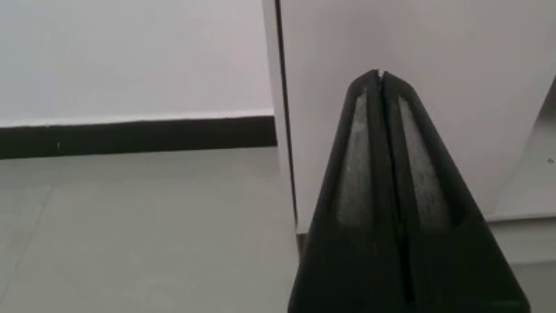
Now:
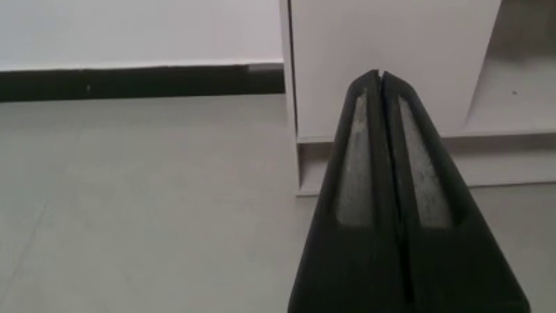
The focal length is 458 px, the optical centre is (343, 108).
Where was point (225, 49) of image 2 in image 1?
[213, 101]
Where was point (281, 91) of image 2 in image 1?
[278, 144]
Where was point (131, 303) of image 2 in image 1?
out of view
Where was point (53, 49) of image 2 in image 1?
[15, 104]
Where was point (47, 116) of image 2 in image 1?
[11, 178]
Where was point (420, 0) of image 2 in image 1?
[449, 86]
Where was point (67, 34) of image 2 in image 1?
[30, 88]
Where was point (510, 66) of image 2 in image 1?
[543, 125]
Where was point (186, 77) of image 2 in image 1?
[170, 132]
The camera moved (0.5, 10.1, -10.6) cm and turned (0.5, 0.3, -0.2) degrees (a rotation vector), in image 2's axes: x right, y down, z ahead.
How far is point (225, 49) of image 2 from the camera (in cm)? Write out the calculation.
Match in image 1: (213, 101)
Lens distortion: small
With the camera's turn undone = (213, 101) rotated by (-0.5, -0.3, 0.2) degrees = (210, 105)
Parallax in y = 105 − 49 = 56 px
Pixels from centre = 105 − 108 = -3 px
Depth = (focal length × move down − pixels from centre × move ahead) ÷ parallax = (458 × 10.1 − (-3) × (-10.6)) ÷ 56 = (4625.8 − 31.8) ÷ 56 = 4594 ÷ 56 = 82.0 cm
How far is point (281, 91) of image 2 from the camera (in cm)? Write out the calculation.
Match in image 1: (278, 144)
Lens distortion: small
With the camera's turn undone = (278, 144) rotated by (-0.5, -0.3, 0.2) degrees = (275, 148)
Parallax in y = 148 − 91 = 57 px
Pixels from centre = 148 − 108 = 40 px
Depth = (focal length × move down − pixels from centre × move ahead) ÷ parallax = (458 × 10.1 − 40 × (-10.6)) ÷ 57 = (4625.8 − (-424)) ÷ 57 = 5049.8 ÷ 57 = 88.6 cm
